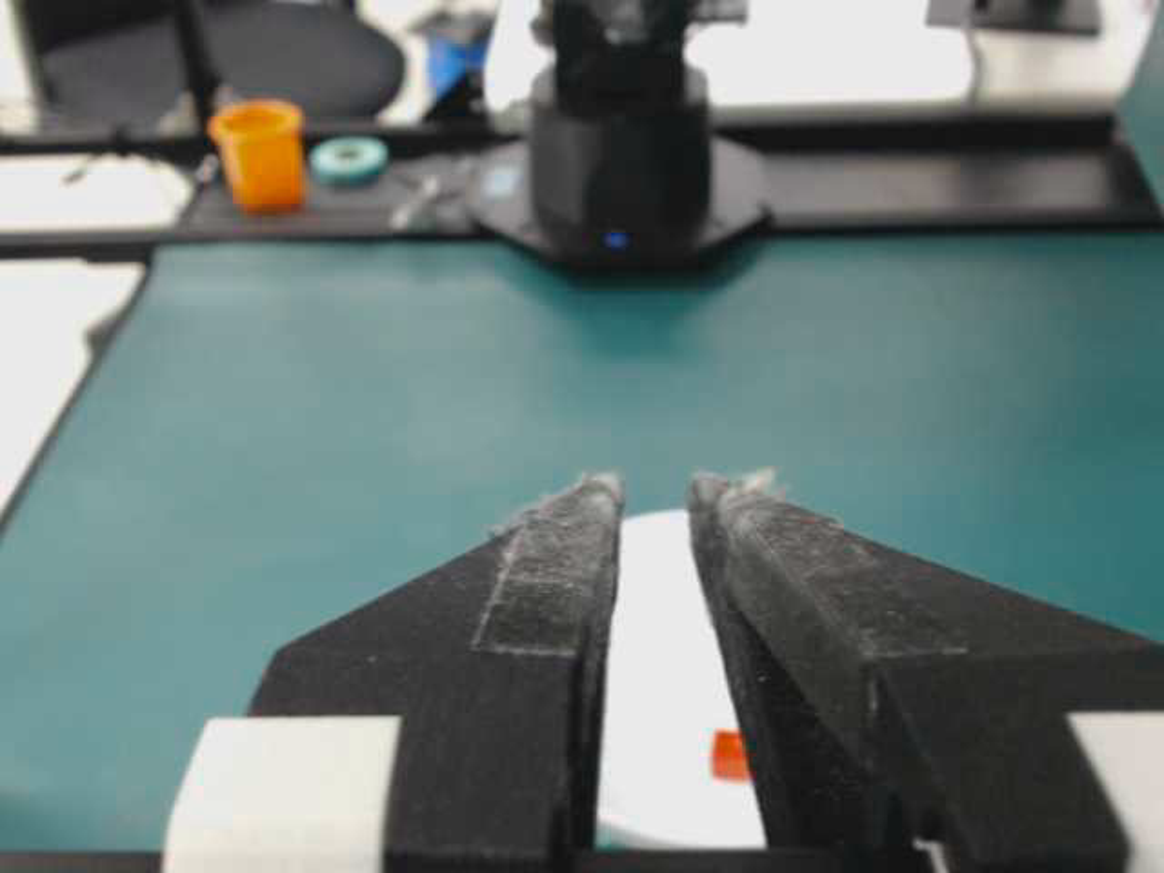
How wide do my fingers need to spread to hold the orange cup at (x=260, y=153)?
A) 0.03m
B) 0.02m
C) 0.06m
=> C) 0.06m
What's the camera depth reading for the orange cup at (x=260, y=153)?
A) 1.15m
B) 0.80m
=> B) 0.80m
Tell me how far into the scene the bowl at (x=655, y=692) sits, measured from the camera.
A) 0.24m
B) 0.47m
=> B) 0.47m
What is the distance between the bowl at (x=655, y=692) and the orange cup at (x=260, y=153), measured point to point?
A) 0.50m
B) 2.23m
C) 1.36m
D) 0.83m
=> A) 0.50m
